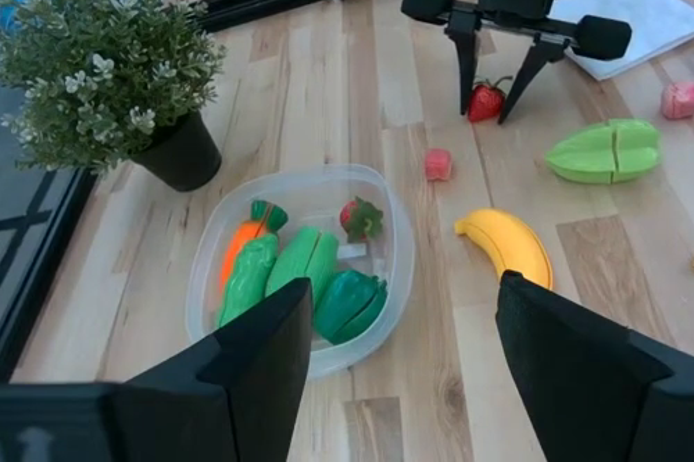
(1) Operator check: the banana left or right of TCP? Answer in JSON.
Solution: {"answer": "right"}
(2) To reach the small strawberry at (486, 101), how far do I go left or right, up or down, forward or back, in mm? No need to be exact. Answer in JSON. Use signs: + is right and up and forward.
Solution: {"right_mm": 104, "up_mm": 14, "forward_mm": 325}
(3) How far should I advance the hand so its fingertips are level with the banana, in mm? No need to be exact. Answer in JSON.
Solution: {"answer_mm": 204}
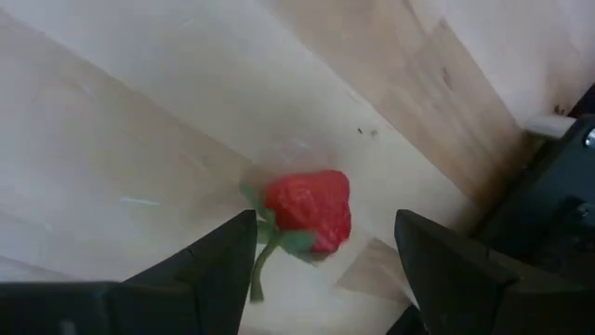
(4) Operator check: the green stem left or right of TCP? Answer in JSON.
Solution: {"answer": "left"}
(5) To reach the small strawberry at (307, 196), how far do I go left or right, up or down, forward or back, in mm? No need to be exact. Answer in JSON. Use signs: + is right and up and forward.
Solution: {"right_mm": -8, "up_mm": 10, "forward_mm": 0}
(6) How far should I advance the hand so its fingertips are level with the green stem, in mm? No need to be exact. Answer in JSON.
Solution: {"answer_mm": 11}
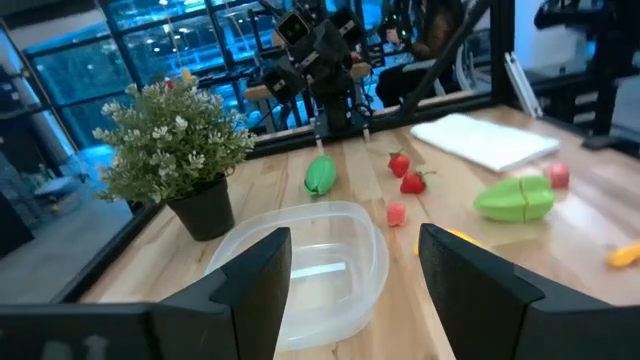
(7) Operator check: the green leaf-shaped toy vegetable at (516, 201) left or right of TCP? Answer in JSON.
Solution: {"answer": "right"}
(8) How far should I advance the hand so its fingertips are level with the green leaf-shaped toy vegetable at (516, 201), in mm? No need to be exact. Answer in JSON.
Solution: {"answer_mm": 216}
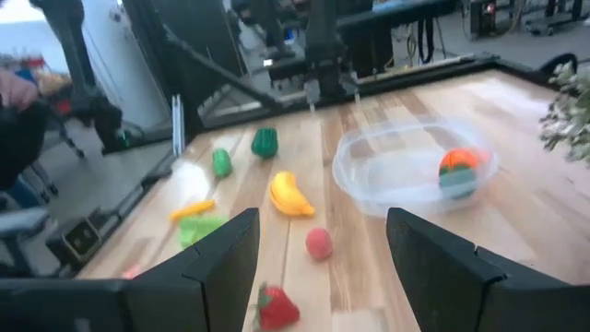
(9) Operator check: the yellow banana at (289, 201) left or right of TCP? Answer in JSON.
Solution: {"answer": "left"}
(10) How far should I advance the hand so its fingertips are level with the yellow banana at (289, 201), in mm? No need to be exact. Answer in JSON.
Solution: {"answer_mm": 233}
